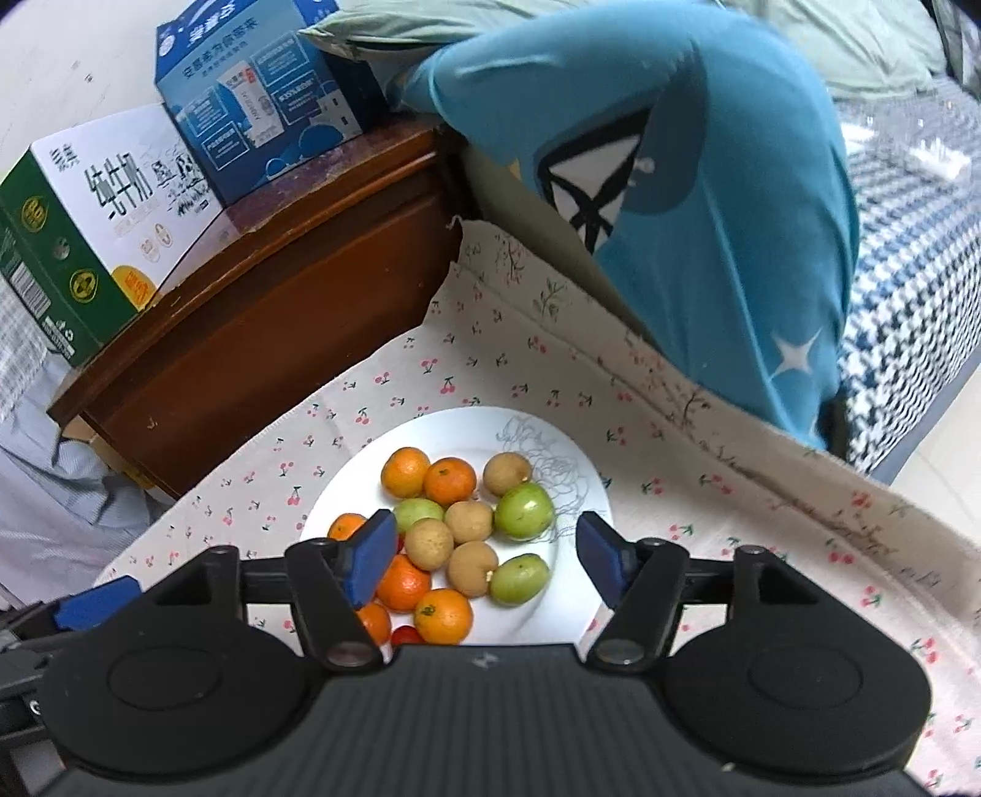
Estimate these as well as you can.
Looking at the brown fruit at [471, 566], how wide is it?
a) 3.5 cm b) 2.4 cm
b

